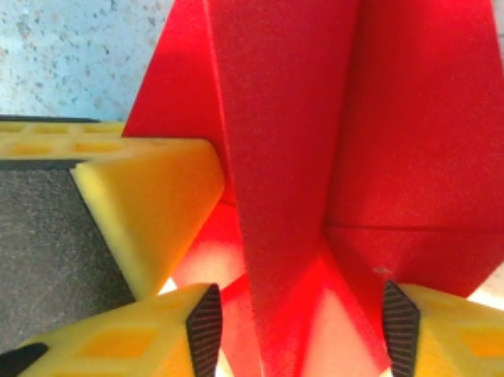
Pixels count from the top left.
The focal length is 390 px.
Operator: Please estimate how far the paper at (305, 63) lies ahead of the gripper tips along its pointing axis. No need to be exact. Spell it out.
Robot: thirteen millimetres
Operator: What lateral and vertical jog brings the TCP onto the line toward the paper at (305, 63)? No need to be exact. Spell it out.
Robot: right: zero millimetres and up: fifty-four millimetres
